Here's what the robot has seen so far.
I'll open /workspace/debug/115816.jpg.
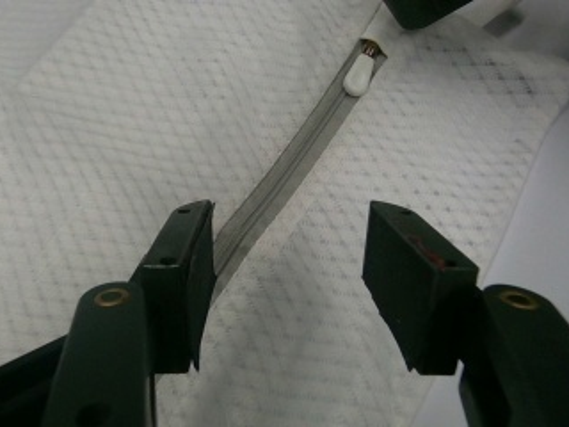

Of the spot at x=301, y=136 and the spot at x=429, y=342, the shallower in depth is the spot at x=429, y=342.
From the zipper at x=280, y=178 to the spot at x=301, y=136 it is 2.2 cm.
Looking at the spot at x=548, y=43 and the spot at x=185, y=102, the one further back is the spot at x=548, y=43.
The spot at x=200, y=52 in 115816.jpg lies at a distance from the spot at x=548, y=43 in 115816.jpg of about 16.6 cm.
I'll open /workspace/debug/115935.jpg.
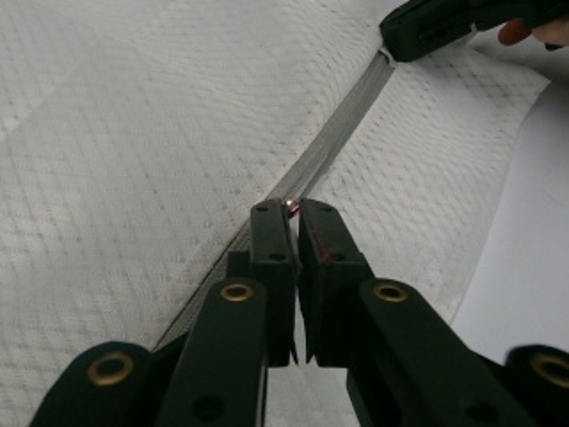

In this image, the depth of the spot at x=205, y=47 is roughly 20.9 cm.
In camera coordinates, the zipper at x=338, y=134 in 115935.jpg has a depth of 19.4 cm.
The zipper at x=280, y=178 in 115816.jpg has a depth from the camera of 16.0 cm.
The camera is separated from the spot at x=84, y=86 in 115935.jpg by 17.4 cm.
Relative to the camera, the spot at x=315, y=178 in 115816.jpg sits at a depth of 16.2 cm.
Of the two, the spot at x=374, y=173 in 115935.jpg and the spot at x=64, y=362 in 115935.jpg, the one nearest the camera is the spot at x=64, y=362 in 115935.jpg.
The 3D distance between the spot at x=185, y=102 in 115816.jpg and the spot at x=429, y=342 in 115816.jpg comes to 13.4 cm.
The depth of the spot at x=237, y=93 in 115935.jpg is 19.6 cm.
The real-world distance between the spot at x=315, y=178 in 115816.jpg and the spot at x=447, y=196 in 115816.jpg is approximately 5.3 cm.
